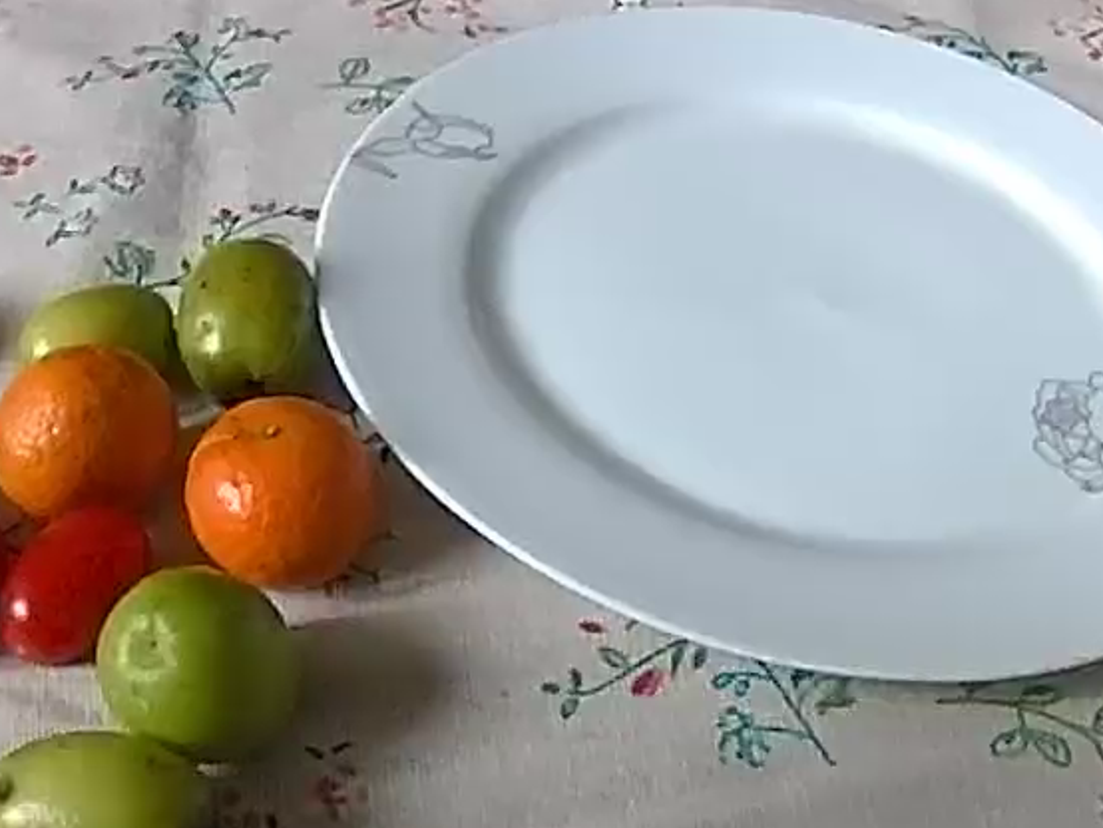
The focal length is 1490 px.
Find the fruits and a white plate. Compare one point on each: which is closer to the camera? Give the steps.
Fruits: at (86, 516), depth ≈ 23.4 cm
White plate: at (803, 337), depth ≈ 29.3 cm
Depths: 23.4 < 29.3
Closer: fruits
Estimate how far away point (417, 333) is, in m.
0.272
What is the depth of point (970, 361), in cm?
29.4
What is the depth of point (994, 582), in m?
0.249
